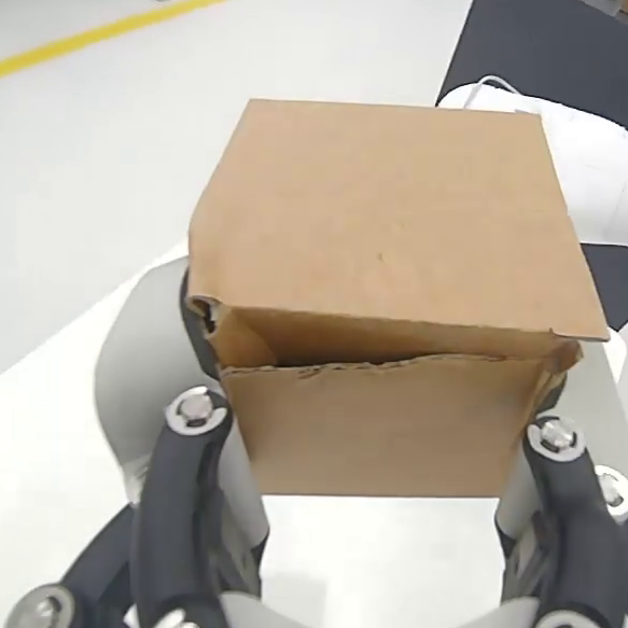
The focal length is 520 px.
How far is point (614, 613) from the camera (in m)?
0.066
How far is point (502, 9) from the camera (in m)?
1.100
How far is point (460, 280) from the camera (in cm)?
9.9
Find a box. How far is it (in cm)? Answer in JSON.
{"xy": [392, 291], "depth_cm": 9.7}
